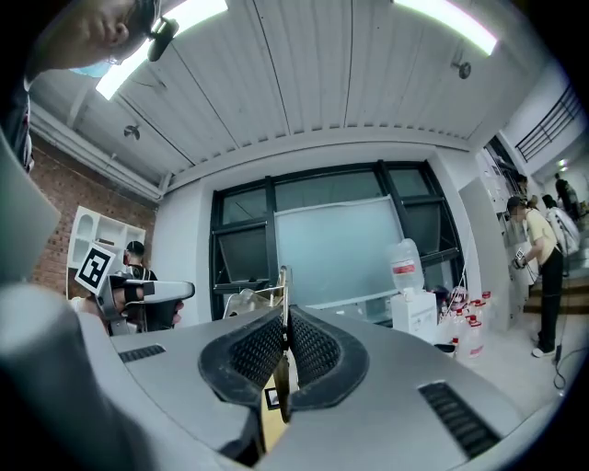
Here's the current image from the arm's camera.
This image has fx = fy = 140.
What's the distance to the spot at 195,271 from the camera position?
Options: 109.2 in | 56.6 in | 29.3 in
56.6 in
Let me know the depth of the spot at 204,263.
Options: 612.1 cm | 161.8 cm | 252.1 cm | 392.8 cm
161.8 cm
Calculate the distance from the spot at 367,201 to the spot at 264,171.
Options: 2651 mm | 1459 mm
1459 mm
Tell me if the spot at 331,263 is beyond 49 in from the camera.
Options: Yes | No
Yes
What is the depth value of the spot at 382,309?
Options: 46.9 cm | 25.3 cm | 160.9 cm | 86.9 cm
160.9 cm
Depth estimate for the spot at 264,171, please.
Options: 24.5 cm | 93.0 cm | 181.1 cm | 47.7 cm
181.1 cm
